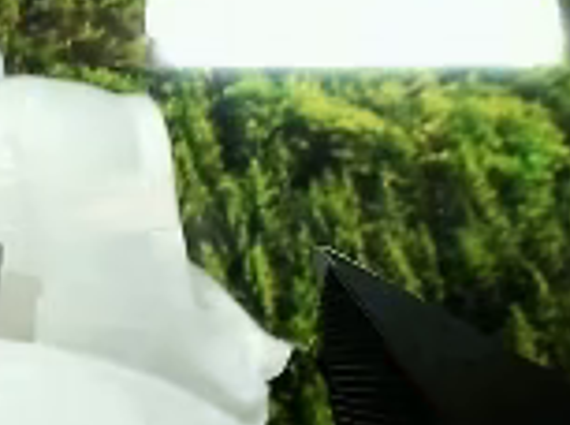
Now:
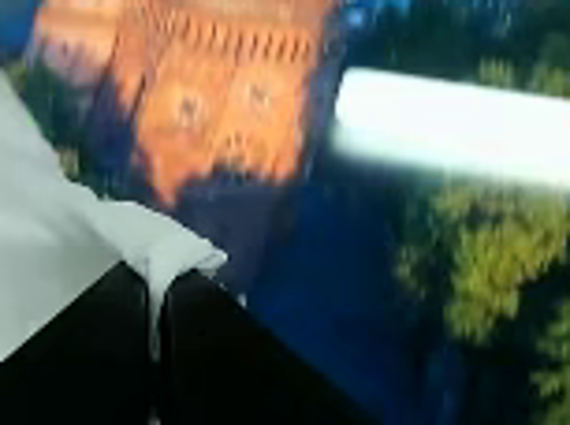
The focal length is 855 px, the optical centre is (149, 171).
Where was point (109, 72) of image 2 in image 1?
out of view
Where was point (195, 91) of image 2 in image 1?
out of view
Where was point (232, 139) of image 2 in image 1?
out of view
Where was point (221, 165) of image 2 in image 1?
out of view
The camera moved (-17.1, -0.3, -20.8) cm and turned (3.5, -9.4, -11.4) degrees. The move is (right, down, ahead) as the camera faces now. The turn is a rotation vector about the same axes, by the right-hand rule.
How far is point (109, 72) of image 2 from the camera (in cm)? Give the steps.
In image 1: out of view, so can't triangulate
Depth by eye ~ 68.4 cm
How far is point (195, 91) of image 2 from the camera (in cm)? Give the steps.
In image 1: out of view, so can't triangulate
Depth by eye ~ 65.9 cm
